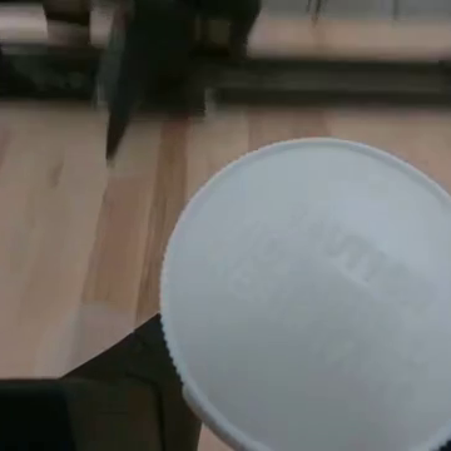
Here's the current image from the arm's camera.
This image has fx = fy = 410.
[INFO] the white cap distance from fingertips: 0.050m
